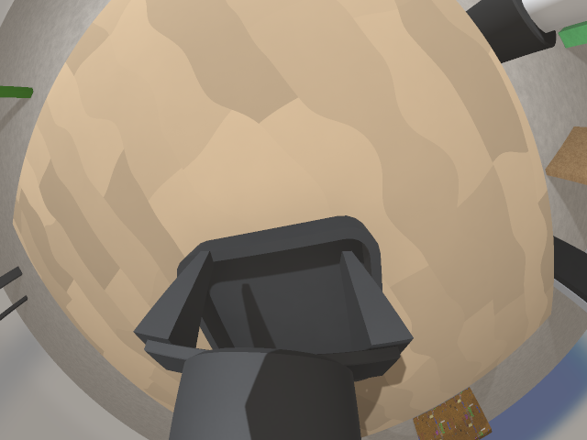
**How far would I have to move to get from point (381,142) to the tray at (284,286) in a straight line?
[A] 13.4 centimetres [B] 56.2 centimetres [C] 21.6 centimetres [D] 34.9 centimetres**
A

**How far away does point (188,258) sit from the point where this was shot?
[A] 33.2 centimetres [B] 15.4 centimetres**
B

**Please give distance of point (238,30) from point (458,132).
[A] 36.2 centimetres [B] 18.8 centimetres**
B

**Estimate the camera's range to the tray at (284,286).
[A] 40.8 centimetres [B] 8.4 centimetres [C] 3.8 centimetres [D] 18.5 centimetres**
D

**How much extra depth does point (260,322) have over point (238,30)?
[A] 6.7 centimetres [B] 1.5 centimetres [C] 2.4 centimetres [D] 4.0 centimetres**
A

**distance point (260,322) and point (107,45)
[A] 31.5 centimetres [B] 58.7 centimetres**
A

